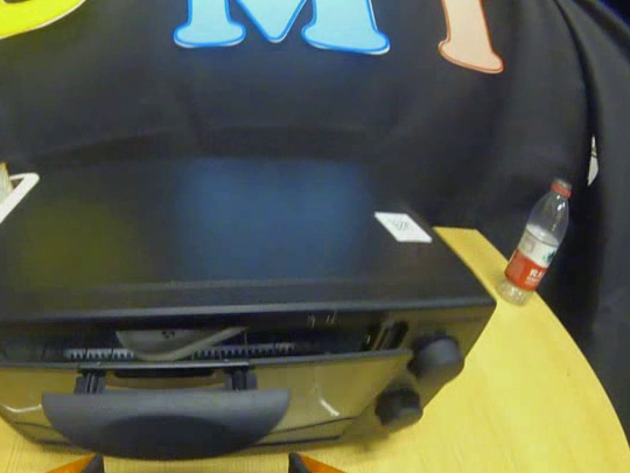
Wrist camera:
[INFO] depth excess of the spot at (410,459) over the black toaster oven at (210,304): 4 inches
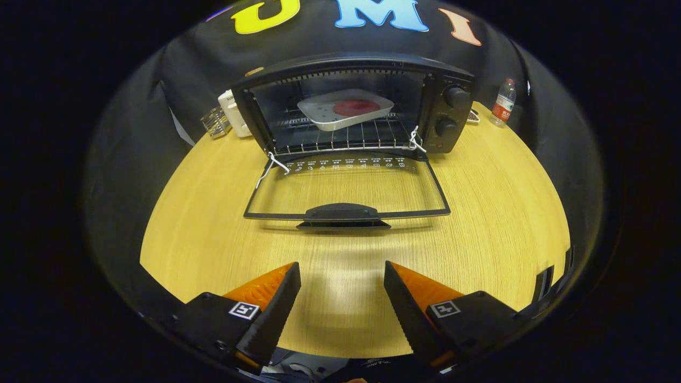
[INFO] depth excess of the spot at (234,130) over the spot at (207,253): 6 inches
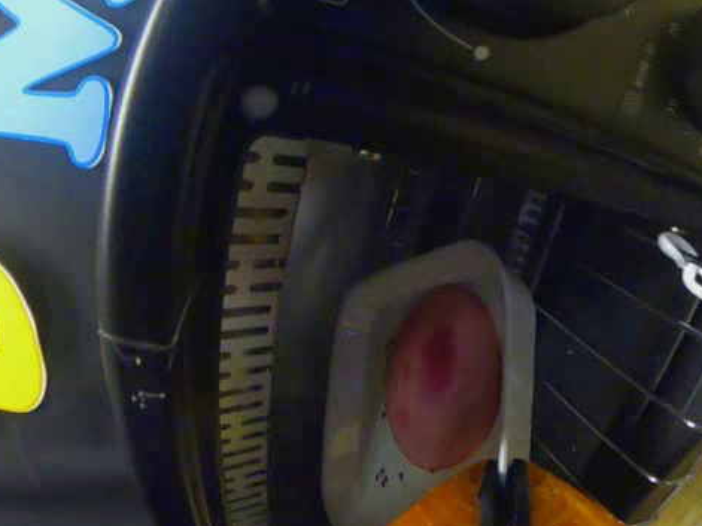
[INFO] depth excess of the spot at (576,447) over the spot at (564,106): 3 inches
